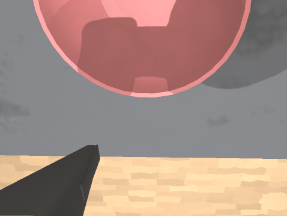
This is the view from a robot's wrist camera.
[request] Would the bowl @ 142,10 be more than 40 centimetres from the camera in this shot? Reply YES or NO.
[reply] NO.
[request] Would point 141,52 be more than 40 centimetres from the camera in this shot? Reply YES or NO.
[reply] NO.
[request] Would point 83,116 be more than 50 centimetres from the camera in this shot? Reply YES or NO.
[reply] NO.
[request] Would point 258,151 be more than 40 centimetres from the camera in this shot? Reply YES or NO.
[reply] NO.
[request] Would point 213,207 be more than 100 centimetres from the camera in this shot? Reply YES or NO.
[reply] YES.
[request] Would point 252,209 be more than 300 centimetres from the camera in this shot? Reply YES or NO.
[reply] NO.
